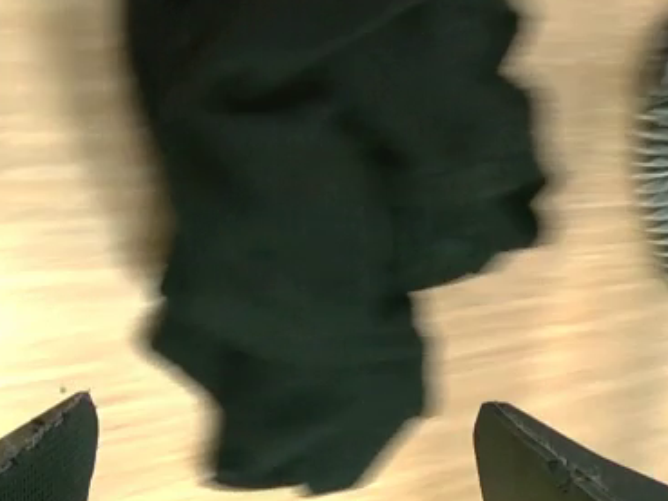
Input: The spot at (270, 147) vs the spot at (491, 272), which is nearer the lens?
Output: spot at (270, 147)
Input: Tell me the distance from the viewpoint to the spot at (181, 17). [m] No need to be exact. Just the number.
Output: 0.25
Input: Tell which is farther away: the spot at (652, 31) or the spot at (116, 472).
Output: spot at (652, 31)
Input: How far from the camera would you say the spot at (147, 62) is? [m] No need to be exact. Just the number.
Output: 0.26
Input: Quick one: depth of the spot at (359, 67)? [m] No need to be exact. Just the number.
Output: 0.27
